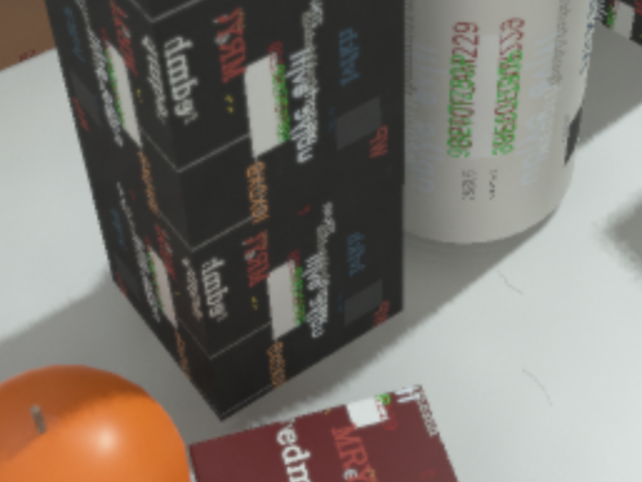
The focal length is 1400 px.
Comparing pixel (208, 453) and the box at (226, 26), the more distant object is pixel (208, 453).
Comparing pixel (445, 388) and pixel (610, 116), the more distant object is pixel (610, 116).
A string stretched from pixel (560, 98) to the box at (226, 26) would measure 15.0 centimeters.
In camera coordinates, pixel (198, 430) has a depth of 44.7 centimeters.
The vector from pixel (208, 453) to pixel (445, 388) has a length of 8.6 centimeters.
